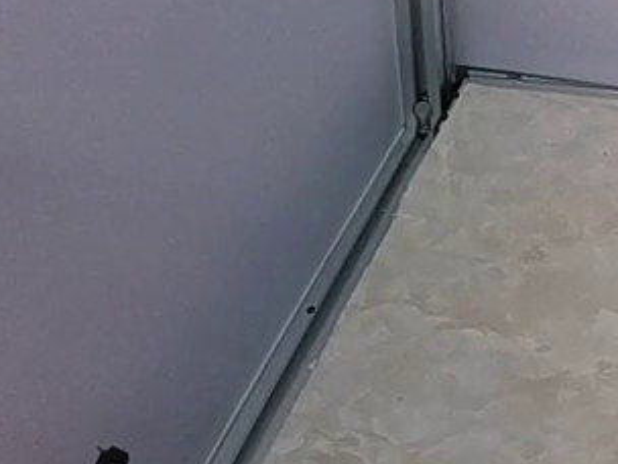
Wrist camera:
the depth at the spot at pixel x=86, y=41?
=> The spot at pixel x=86, y=41 sits about 221 mm away.
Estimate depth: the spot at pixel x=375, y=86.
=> I'd estimate 447 mm.
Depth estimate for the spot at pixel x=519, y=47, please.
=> Roughly 475 mm.
